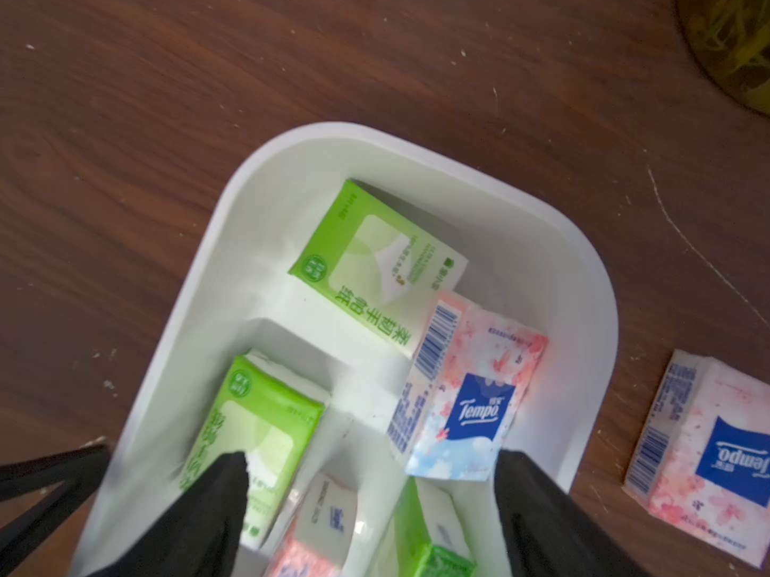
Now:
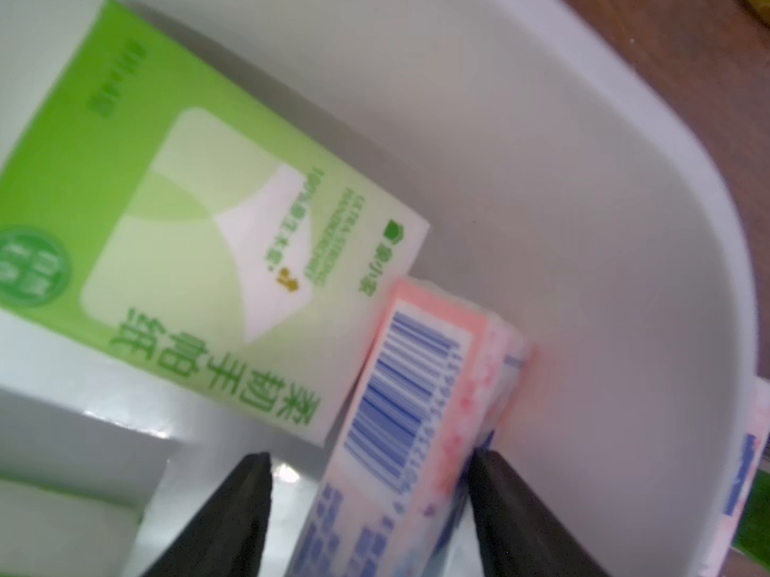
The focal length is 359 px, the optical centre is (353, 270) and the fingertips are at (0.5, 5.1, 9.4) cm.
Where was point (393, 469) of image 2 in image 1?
[430, 371]
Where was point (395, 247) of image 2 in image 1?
[449, 269]
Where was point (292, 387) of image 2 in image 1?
[399, 327]
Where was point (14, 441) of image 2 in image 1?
[284, 352]
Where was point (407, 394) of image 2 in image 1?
[438, 339]
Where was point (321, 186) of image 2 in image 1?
[416, 242]
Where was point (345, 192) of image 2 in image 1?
[426, 245]
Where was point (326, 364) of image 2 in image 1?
[416, 319]
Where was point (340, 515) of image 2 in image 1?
[410, 393]
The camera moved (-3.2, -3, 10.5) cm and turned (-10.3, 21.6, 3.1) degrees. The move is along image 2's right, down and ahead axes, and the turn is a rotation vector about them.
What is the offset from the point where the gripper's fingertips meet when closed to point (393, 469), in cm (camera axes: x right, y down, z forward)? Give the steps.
Same point in image 1: (430, 371)
Lens distortion: small
Without the rotation = (430, 371) rotated by (10.3, -21.6, -3.1) degrees = (296, 302)
Shift in y = 302 - 469 = -167 px
Pixels from centre = 302 - 270 = 32 px
Depth = (focal length · move down - pixels from centre · move ahead) / shift = (359 · (-3) - 32 · 10.5) / (-167) = (-1077 - 336) / (-167) = -1413 / (-167) = 8.5 cm
Right of the camera ≈ 0.9 cm
Down from the camera ≈ 4.4 cm
From the fingertips = (right, down, depth) - fingertips = (0.9, 4.4, 8.5) - (0.5, 5.1, 9.4) = (0.4, -0.7, -0.9) cm
Would closing now pinch that exact spot? maybe
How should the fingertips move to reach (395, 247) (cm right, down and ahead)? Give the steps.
Same point in image 1: (449, 269)
Lens distortion: small
Without the rotation = (449, 269) rotated by (10.3, -21.6, -3.1) degrees = (309, 202)
Shift in x = 309 - 395 = -86 px
Pixels from centre = 309 - 353 = -44 px
Depth = (focal length · move right - pixels from centre · move ahead) / shift = (359 · (-3.2) - (-44) · 10.5) / (-86) = (-1148.8 - (-462)) / (-86) = -686.8 / (-86) = 8.0 cm
Right of the camera = (x - centre x) · depth / focal length = (395 - 353) · 8.0 / 359 = 0.9 cm
Down from the camera = (y - centre y) · depth / focal length = (247 - 270) · 8.0 / 359 = -0.5 cm
From the fingertips = (right, down, depth) - fingertips = (0.9, -0.5, 8.0) - (0.5, 5.1, 9.4) = (0.4, -5.6, -1.4) cm
Would closing now pinch that exact spot? no
